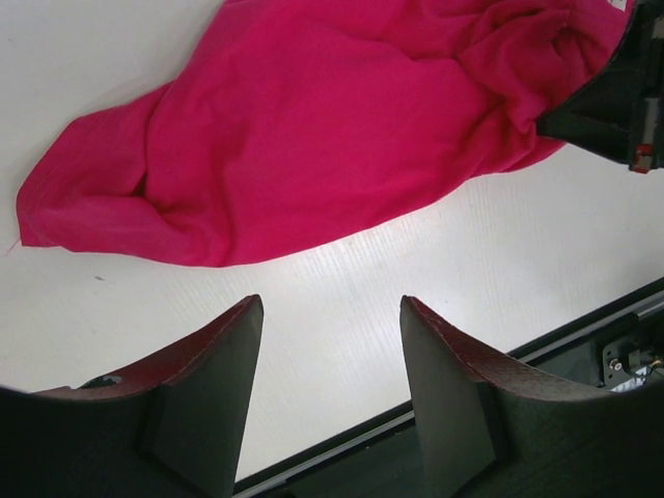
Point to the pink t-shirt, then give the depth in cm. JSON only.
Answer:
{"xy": [302, 144], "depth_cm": 32.4}

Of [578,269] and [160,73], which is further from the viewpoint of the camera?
[578,269]

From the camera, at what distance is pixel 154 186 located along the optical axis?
302mm

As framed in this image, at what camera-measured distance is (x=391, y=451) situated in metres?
0.48

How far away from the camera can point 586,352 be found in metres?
0.50

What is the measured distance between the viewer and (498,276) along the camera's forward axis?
1.419 feet

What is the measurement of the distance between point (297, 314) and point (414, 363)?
0.27m

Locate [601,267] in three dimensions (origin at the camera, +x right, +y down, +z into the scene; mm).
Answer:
(308, 13, 466)

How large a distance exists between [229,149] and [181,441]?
0.27m

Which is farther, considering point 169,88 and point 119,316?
point 119,316

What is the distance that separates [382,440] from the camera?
472 mm

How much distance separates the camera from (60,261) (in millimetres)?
319

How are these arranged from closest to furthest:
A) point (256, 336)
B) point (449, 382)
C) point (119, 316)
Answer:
point (449, 382) → point (256, 336) → point (119, 316)

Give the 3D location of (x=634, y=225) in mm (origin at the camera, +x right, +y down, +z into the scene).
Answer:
(340, -34, 455)

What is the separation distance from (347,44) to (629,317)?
46.1 centimetres

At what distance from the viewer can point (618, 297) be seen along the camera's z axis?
1.612 ft

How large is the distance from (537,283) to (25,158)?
19.17 inches

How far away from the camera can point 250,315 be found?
126 mm
